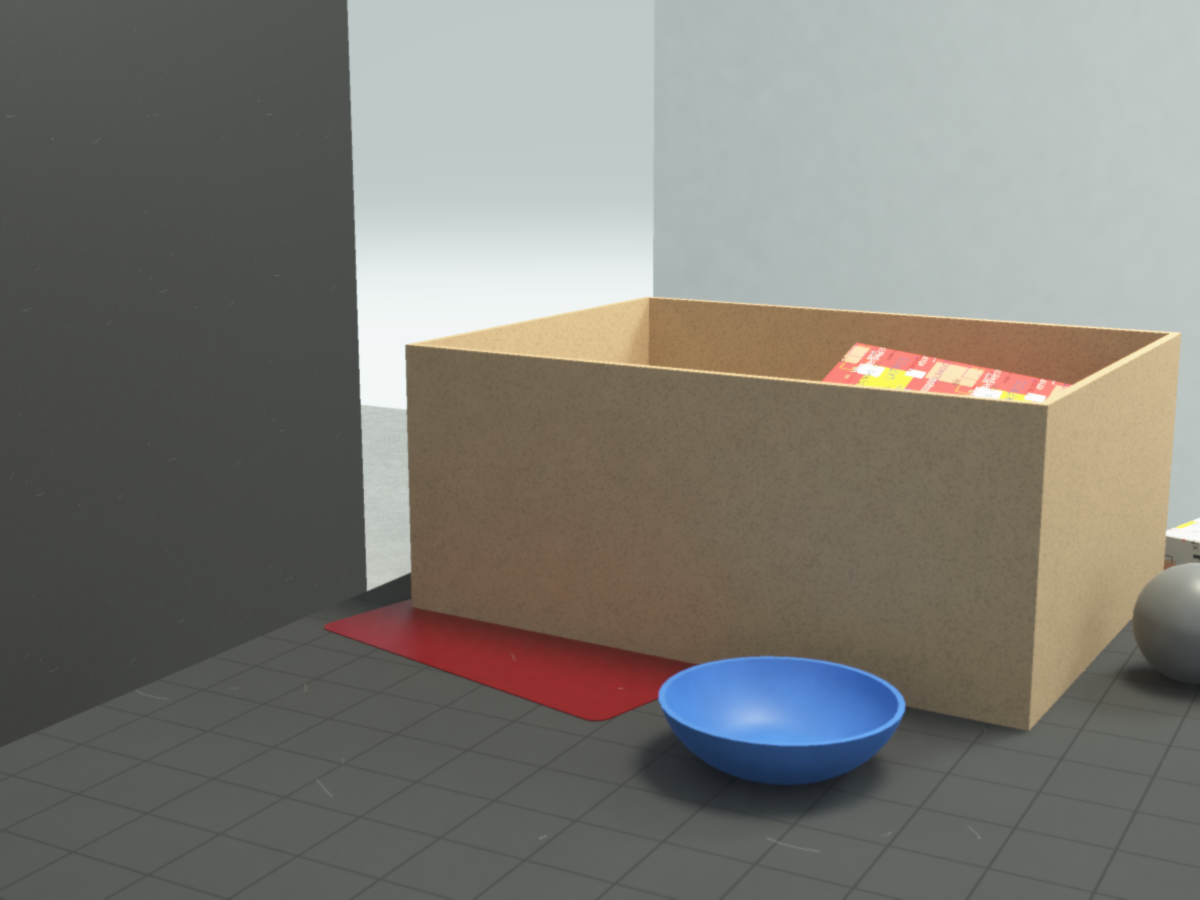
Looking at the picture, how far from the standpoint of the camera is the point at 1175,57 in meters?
4.065

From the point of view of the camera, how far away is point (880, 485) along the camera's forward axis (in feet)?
2.738

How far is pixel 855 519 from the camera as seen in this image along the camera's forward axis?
33.29 inches

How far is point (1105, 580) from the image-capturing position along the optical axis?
0.924 m

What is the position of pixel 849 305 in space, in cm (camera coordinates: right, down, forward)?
(83.1, -48.1, 529.5)

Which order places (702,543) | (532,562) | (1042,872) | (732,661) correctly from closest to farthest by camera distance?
1. (1042,872)
2. (732,661)
3. (702,543)
4. (532,562)

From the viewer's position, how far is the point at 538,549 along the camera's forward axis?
3.147 feet

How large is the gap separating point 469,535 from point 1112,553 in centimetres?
38.5

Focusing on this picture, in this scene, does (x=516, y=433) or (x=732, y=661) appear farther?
(x=516, y=433)

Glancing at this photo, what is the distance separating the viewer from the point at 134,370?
1.296m

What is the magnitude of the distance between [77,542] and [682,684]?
2.129 feet

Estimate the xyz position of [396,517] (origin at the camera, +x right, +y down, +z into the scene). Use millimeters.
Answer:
(-638, 212, 4982)

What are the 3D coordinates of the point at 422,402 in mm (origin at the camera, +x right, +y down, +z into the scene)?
(-110, -29, 986)

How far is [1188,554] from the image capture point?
3.555ft

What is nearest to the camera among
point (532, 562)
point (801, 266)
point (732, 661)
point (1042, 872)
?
point (1042, 872)

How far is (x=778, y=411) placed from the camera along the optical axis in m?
0.858

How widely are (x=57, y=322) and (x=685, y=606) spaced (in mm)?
589

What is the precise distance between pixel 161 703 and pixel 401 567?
360.0 cm

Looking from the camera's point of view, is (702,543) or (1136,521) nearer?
(702,543)

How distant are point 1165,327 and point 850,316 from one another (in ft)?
10.887

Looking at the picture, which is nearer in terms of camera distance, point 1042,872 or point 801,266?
point 1042,872

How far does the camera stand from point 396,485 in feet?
17.737

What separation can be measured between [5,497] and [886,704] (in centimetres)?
72.3
